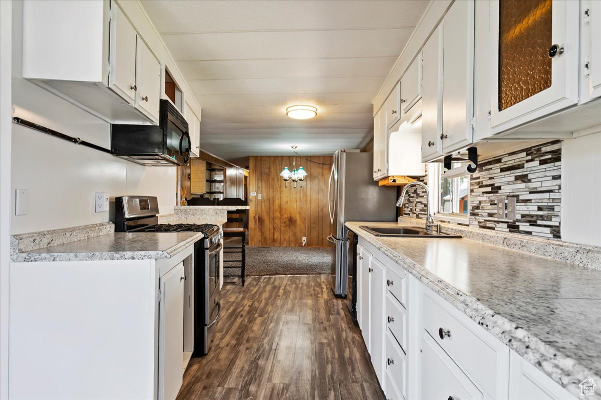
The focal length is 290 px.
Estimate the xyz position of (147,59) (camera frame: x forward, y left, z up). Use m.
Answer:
(1.82, 0.97, 0.89)

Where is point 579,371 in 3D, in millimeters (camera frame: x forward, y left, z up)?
(427, -417, -257)

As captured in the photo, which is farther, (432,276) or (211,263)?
(211,263)

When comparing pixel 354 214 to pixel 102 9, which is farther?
pixel 354 214

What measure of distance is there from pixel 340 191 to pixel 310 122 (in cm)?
118

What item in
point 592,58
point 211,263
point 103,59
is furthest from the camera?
point 211,263

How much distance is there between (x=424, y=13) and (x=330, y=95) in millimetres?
1349

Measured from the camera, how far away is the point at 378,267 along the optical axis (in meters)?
1.78

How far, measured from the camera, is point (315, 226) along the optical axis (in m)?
6.91

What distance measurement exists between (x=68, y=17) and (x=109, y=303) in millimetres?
1279

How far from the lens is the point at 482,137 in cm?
123

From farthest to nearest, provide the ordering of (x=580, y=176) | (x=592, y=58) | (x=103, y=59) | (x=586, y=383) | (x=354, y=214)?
(x=354, y=214), (x=103, y=59), (x=580, y=176), (x=592, y=58), (x=586, y=383)

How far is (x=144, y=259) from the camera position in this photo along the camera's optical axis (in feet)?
4.15

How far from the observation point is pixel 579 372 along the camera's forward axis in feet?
1.40

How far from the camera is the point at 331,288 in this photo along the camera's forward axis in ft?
12.1

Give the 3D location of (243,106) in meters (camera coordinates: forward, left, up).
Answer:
(3.37, 0.67, 1.10)

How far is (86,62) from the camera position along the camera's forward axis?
4.22 feet

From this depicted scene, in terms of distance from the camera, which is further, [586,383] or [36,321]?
[36,321]

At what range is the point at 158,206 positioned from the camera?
105 inches

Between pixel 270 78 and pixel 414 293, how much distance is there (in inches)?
86.6

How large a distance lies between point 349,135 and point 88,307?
13.6 ft

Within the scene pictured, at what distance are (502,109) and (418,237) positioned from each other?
100 centimetres

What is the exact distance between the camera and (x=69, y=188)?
157 centimetres
